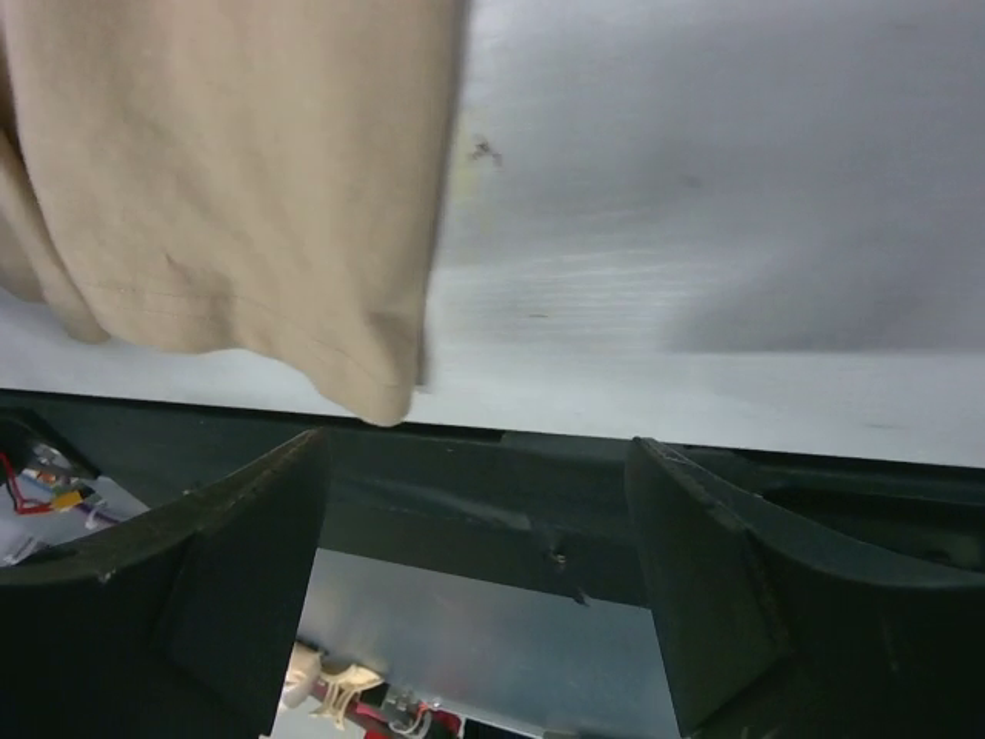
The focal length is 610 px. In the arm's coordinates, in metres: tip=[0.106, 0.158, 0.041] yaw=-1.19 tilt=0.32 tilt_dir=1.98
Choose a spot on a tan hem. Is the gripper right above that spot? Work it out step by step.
Tan hem: at (233, 171)
Where the gripper would land: (524, 326)
Offset right in the image ~ -0.085 m
Offset up in the image ~ 0.033 m
Image right, in the arm's axes = (cos(yaw), sin(yaw)) = (cos(-1.19), sin(-1.19)) = (0.372, -0.928)
Image up, in the arm's axes = (-sin(yaw), cos(yaw)) = (0.928, 0.372)
Move = offset right * image right + offset up * image up = -0.085 * (0.372, -0.928) + 0.033 * (0.928, 0.372) = (-0.001, 0.091) m
Goal = tip + move = (0.106, 0.158) + (-0.001, 0.091) = (0.105, 0.249) m
Distance to move = sqrt((-0.001)**2 + 0.091**2) = 0.091 m
Lined up (within 0.02 m)? 0.091 >= 0.02, so no
